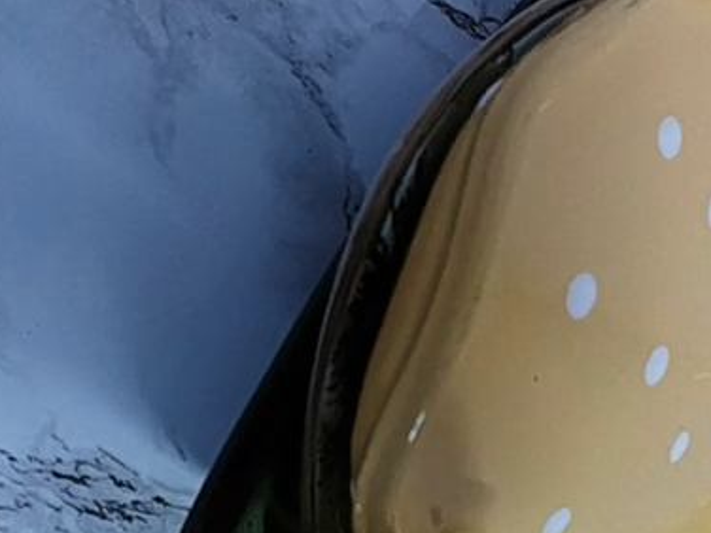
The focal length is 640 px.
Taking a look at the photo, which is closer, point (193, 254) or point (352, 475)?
point (352, 475)

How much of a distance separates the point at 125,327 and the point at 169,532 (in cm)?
4.5

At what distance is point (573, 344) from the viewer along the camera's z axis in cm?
11.0

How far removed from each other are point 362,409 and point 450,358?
0.044 ft

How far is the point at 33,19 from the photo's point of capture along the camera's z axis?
9.9cm

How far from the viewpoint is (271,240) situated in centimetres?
12.5

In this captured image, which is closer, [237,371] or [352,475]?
[352,475]

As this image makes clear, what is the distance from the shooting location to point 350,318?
88mm

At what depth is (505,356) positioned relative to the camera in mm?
102

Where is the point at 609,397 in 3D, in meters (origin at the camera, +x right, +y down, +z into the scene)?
(0.050, 0.027, 0.118)

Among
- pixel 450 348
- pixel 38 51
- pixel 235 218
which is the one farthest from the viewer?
pixel 235 218

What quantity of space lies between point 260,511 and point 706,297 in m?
0.105

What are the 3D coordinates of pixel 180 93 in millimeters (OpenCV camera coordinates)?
(-33, -32, 113)

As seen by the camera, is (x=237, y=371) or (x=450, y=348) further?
(x=237, y=371)

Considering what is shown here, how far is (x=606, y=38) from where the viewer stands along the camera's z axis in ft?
0.290

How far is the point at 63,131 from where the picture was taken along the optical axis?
0.345 feet

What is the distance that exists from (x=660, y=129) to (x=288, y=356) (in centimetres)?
8.0

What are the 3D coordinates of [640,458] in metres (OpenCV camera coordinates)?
(0.063, 0.043, 0.128)

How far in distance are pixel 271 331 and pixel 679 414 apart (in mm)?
95

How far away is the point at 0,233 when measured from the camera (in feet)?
0.338

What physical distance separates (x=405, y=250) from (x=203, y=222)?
0.048 metres

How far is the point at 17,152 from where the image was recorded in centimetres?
10.2

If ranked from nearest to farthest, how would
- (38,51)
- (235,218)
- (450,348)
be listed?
(450,348) → (38,51) → (235,218)
